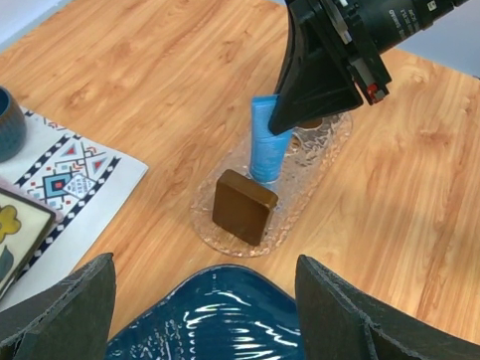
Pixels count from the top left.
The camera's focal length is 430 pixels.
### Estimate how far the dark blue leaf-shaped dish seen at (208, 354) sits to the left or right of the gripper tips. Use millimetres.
Right 1mm

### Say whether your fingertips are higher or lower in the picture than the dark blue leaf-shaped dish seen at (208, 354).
Higher

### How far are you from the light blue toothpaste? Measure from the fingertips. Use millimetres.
260mm

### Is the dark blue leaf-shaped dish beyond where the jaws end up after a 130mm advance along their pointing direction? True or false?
False

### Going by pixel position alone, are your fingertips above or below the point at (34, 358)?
Above

